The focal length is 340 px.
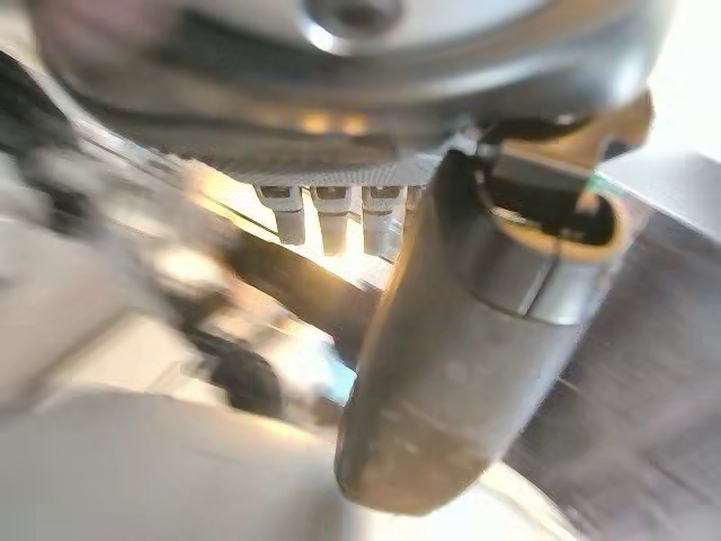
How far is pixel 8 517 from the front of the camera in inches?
7.14

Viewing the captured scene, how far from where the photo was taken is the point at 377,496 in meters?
0.103

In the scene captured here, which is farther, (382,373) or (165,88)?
(382,373)

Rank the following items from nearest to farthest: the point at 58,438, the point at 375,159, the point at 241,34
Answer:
the point at 241,34 < the point at 375,159 < the point at 58,438

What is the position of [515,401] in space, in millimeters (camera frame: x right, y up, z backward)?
(26, -21, -63)

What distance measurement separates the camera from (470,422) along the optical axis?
0.074 meters

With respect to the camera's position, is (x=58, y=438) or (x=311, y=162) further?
(x=58, y=438)

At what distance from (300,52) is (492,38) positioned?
2.2 centimetres

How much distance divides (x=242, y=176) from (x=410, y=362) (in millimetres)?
57

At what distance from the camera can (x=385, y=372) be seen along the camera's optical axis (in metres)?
0.070

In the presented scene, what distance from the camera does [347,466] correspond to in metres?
0.103

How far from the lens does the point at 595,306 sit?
52mm

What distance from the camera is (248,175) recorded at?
0.078m

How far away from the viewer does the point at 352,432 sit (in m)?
0.094

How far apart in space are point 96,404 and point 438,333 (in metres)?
0.303

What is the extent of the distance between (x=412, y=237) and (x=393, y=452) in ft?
0.181

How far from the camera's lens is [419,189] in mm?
135

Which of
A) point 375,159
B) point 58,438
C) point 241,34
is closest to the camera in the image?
point 241,34

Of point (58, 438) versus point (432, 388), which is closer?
point (432, 388)

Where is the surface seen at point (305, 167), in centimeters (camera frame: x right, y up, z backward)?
(-1.4, 2.5, -7.1)

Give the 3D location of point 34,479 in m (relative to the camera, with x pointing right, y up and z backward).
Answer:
(-0.201, -0.114, -0.200)

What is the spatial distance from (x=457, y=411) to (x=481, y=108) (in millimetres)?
57

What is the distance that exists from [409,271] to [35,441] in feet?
0.964
